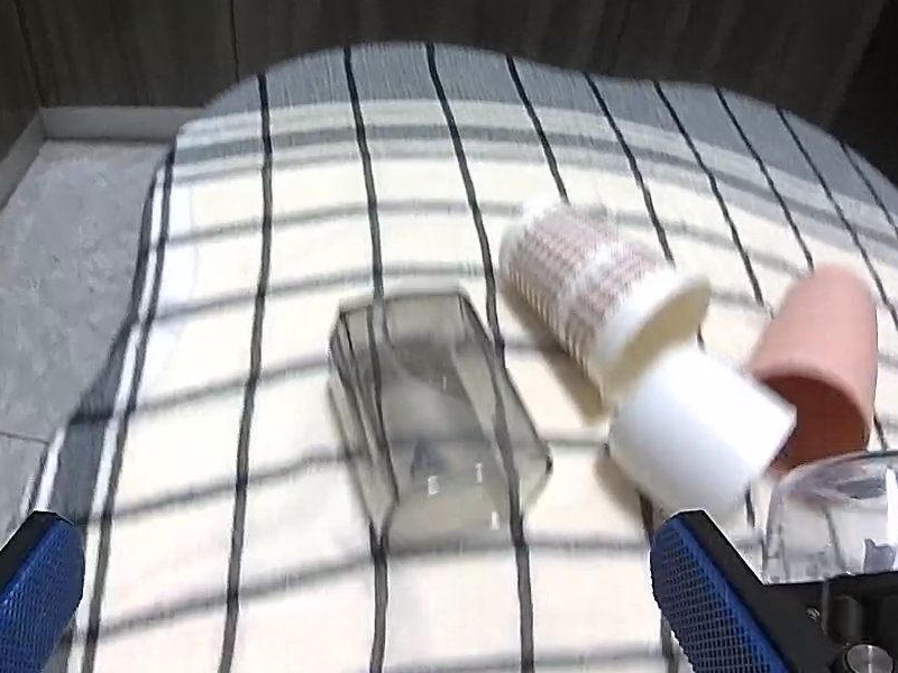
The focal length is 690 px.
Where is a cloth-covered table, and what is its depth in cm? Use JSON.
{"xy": [174, 190], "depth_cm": 40.3}
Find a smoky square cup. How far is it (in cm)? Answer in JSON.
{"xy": [432, 425], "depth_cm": 24.6}
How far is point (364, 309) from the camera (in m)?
0.28
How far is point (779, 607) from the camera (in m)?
0.08
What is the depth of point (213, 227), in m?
0.38
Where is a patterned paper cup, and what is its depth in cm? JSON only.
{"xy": [589, 279], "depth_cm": 29.9}
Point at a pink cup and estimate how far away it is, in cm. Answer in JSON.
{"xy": [825, 363], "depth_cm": 25.2}
